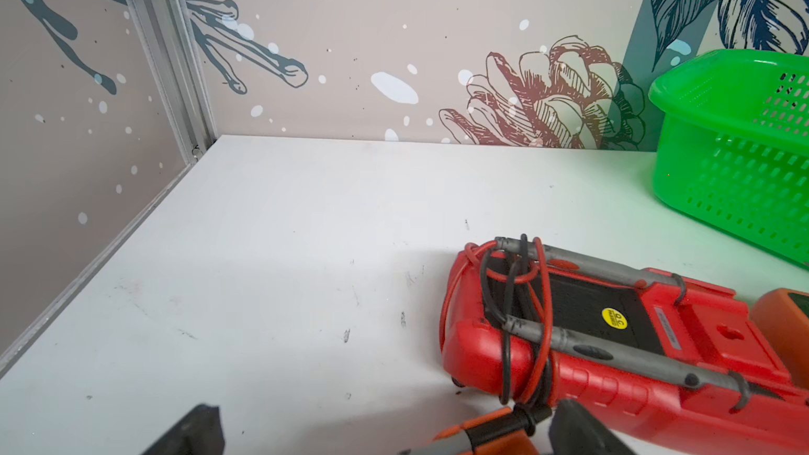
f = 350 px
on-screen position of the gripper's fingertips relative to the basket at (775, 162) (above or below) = below
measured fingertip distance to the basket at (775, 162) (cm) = 34.0
